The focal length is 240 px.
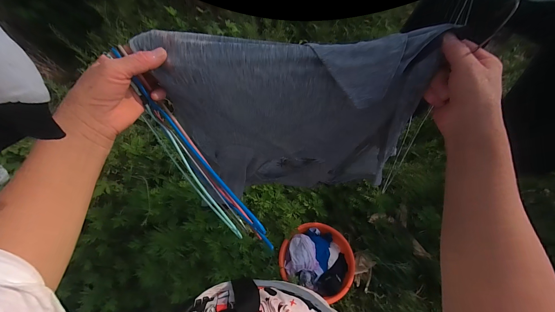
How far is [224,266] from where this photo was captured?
91.9 cm

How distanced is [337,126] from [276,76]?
13.6 cm

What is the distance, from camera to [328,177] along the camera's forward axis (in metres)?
0.56

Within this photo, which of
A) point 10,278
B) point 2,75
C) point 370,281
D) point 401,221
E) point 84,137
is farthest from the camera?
point 401,221

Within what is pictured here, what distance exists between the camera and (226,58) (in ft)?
1.00

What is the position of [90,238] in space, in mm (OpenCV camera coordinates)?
(-745, 327, 967)

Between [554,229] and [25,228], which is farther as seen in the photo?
[554,229]

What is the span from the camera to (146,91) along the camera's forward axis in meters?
0.32

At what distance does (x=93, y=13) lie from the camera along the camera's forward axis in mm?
1530

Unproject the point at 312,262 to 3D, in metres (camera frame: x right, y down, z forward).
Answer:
(0.167, 0.503, 1.146)

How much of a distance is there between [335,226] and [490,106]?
3.828ft

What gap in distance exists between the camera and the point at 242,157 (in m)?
0.47

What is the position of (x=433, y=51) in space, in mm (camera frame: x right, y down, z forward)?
(196, -131, 306)

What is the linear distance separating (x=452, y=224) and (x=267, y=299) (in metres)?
0.24

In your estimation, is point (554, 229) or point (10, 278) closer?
point (10, 278)

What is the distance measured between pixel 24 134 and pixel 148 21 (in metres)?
1.55

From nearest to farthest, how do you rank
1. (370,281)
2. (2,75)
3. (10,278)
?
1. (2,75)
2. (10,278)
3. (370,281)

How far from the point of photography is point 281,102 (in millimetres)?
358

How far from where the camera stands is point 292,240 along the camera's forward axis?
3.943 ft

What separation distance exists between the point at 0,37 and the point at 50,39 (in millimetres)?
2034

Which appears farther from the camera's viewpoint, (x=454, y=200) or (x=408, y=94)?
(x=408, y=94)

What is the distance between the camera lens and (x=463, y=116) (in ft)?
0.91

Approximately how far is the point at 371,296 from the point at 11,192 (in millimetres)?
1256
